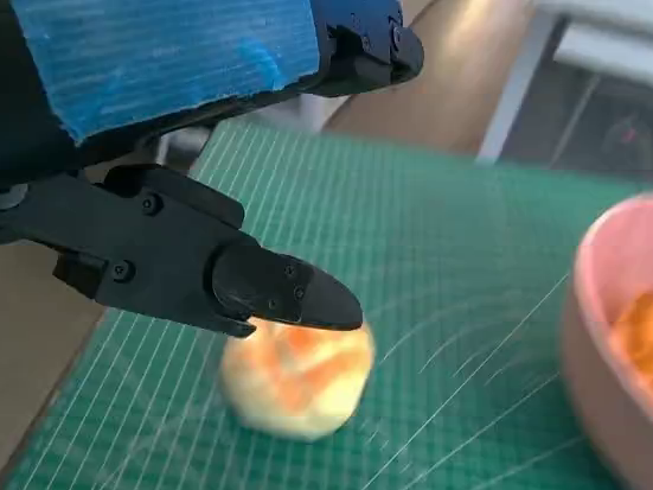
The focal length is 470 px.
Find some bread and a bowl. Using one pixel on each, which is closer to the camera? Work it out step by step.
Bread: at (293, 380), depth ≈ 22.6 cm
Bowl: at (648, 243), depth ≈ 28.5 cm
Depths: 22.6 < 28.5
Closer: bread
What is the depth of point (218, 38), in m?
0.064
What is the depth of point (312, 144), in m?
0.457
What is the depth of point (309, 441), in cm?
24.4
